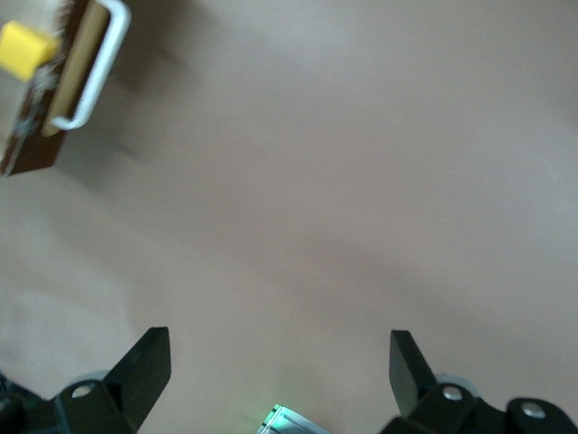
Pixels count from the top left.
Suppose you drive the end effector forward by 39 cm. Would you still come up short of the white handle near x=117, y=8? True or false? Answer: False
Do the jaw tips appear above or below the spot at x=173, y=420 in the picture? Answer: Above
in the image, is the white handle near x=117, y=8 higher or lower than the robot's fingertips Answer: Higher
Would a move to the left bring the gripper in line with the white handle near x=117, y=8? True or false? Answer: True
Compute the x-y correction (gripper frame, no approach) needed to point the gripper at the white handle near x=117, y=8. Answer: 20.9 cm left and 25.4 cm up
